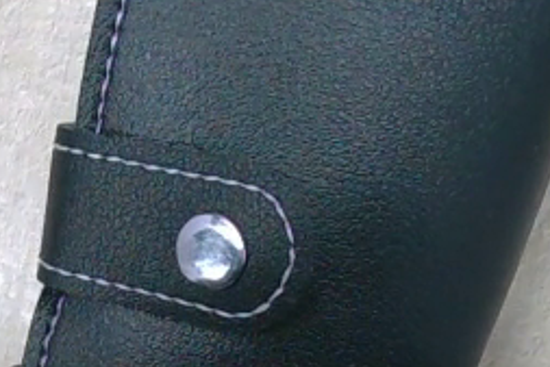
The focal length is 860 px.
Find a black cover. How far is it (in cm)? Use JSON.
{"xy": [348, 29], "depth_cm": 10.5}
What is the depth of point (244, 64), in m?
0.107
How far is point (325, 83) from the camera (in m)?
0.106
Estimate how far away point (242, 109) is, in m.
0.107
